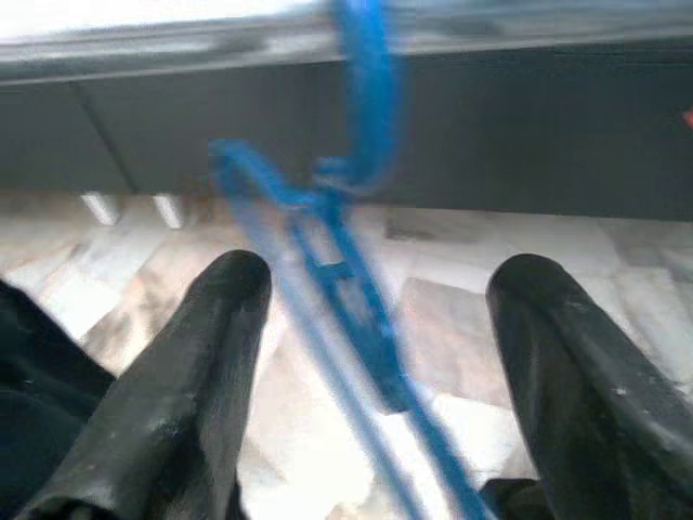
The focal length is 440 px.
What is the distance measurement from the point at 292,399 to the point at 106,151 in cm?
58.4

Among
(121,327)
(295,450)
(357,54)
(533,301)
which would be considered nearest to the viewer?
(357,54)

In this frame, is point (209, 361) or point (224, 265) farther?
point (224, 265)

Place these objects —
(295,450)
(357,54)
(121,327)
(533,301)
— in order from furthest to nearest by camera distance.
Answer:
(121,327) → (295,450) → (533,301) → (357,54)

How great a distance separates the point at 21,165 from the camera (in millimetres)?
864

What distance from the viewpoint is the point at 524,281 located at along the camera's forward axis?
8.8 cm

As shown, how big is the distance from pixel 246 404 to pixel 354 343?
0.026 meters

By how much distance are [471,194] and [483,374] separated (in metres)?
0.342

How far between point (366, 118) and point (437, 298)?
0.899 metres

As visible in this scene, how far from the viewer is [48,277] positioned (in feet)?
3.373

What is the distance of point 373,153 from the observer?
0.071 m

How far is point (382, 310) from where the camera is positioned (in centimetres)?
9.1

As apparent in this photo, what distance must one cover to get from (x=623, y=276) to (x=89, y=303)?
3.851ft

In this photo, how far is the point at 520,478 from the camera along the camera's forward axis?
2.380 ft

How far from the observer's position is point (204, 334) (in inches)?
2.65

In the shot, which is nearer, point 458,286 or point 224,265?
point 224,265

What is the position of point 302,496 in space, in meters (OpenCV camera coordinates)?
(-0.075, 0.393, 0.721)

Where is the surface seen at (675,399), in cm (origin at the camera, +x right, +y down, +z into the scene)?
(4.5, 1.9, 5.9)

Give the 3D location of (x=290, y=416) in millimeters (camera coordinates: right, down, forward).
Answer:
(-105, 289, 801)

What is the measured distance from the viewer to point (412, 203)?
32.14 inches

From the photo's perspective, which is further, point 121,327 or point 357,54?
point 121,327

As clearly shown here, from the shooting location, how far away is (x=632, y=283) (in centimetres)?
93.0

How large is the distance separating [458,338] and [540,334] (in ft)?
2.754
